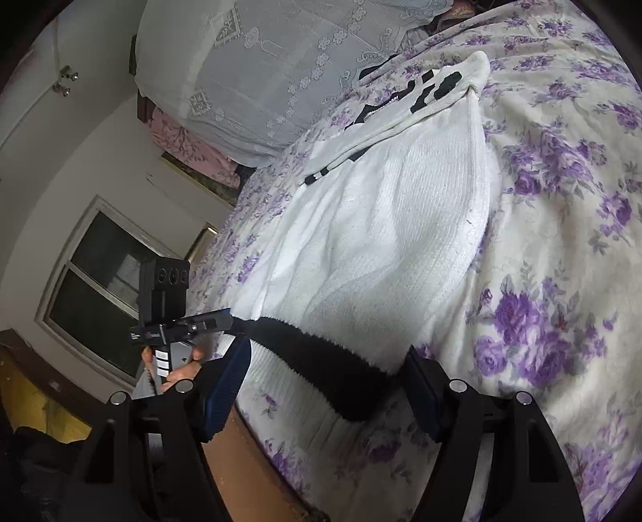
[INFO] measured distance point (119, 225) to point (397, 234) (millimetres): 2066
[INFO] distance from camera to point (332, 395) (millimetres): 119
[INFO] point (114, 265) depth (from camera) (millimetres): 1445
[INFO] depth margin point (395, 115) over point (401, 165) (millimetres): 64
